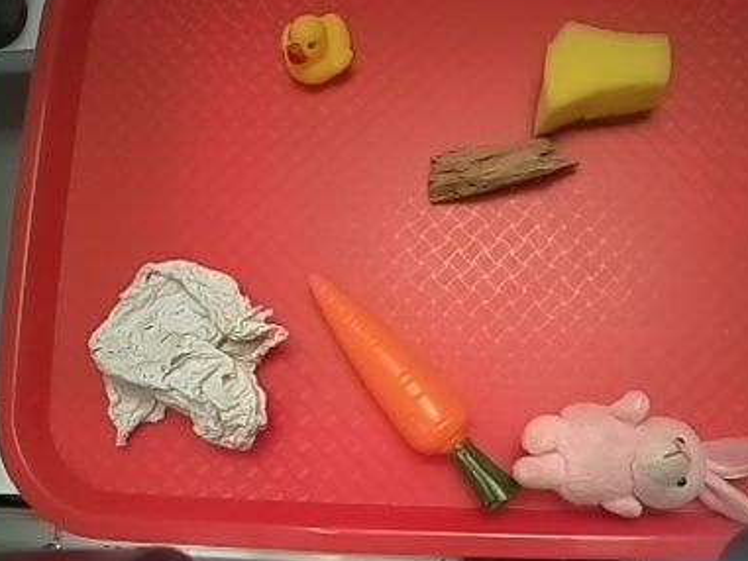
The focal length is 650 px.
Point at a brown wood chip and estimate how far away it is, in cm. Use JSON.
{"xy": [495, 171], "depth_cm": 28.9}
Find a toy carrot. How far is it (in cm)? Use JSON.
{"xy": [399, 377], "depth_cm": 27.0}
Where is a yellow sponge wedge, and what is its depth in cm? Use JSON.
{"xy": [605, 79], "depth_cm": 28.1}
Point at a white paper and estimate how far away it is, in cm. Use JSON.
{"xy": [189, 354], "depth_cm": 27.2}
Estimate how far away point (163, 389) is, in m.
0.27
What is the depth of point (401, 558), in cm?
28.1
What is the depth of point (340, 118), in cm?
30.1
